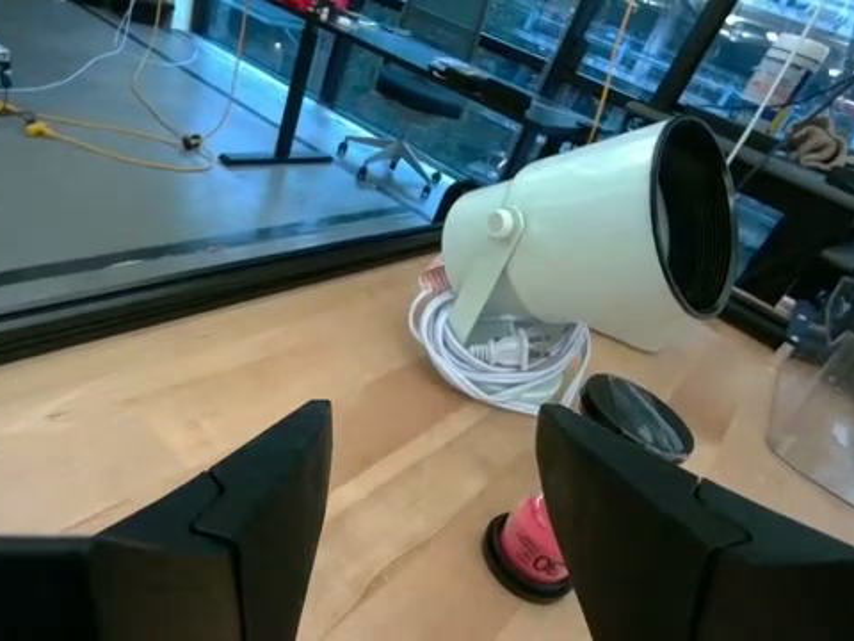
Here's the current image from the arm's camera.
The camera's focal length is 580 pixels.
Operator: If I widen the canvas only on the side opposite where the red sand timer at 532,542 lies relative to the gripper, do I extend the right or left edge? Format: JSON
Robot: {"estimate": "left"}
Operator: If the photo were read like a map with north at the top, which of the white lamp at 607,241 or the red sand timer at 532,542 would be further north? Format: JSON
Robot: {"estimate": "the white lamp"}
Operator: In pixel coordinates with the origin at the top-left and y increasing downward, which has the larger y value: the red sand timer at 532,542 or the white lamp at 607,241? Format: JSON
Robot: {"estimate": "the red sand timer"}
